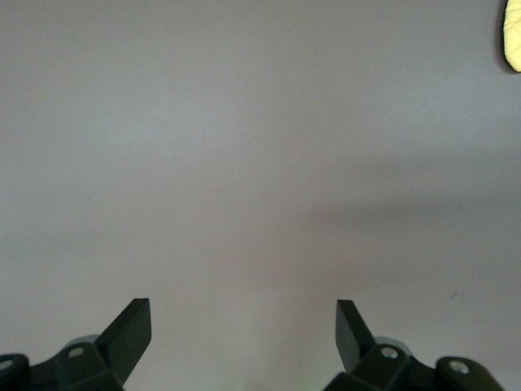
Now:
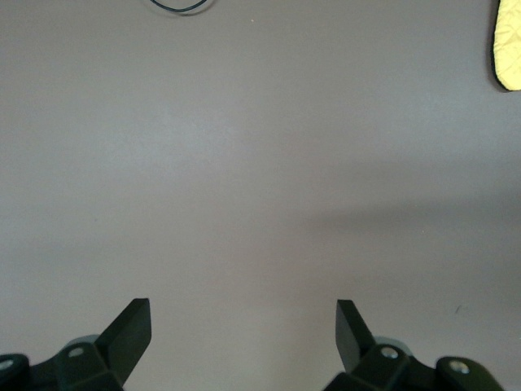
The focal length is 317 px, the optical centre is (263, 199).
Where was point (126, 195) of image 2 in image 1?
[121, 186]
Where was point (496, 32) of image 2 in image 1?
[507, 9]
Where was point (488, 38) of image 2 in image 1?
[499, 16]
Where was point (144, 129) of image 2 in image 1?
[139, 116]
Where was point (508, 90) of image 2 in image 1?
[516, 71]
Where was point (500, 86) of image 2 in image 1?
[508, 67]
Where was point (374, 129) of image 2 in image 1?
[377, 114]
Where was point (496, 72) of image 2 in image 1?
[505, 53]
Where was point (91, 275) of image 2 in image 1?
[87, 269]
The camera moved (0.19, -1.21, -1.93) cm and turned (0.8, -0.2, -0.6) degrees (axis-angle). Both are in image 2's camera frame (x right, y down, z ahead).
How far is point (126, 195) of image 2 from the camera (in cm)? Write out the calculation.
Same point in image 1: (121, 186)
Lens distortion: small
With the camera's turn undone = (121, 186) rotated by (-0.8, 0.2, 0.6) degrees = (123, 189)
Parallax in y = 189 - 195 = -6 px, too small to triangulate
Depth ≈ 62.5 cm
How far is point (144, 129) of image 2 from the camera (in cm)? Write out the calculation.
Same point in image 1: (139, 116)
Lens distortion: small
With the camera's turn undone = (139, 116) rotated by (-0.8, 0.2, 0.6) degrees = (142, 120)
Parallax in y = 120 - 129 = -9 px, too small to triangulate
Depth ≈ 60.4 cm
